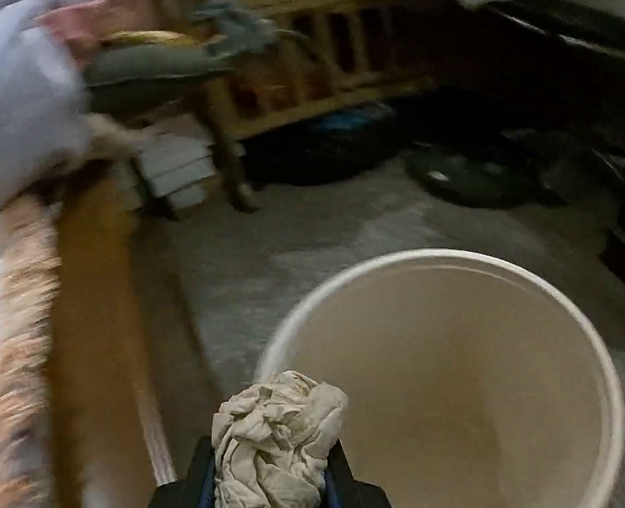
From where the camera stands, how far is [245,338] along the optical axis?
78.9 centimetres

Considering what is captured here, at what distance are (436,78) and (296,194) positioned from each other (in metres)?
0.531

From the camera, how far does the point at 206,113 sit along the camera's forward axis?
3.295 feet

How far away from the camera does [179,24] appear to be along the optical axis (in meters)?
0.809

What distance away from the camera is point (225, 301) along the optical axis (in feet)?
2.859

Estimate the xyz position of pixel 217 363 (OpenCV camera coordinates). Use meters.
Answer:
(-0.179, 0.206, 0.753)

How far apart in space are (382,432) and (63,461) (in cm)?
35.3

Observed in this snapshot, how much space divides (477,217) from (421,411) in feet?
2.081

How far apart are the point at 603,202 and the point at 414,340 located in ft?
3.088

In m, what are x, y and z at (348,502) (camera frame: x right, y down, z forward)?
(0.009, 0.053, 0.079)

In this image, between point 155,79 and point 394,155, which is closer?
point 155,79

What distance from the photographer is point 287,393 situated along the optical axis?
10.5 cm

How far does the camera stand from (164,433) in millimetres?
177

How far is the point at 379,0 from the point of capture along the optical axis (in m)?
0.902

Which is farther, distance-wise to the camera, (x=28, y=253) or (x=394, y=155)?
(x=394, y=155)

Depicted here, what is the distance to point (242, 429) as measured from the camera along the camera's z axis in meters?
0.092

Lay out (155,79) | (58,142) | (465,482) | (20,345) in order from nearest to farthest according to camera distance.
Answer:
(20,345) → (58,142) → (465,482) → (155,79)

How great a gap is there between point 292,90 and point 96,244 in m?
0.794

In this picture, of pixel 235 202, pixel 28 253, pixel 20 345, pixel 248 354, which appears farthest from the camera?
pixel 235 202

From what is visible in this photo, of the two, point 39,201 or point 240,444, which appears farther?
point 39,201

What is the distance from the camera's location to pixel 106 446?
0.169 meters

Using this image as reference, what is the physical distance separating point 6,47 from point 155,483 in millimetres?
412

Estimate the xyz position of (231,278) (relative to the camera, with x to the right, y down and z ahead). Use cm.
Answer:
(-18.0, 5.4, 92.0)
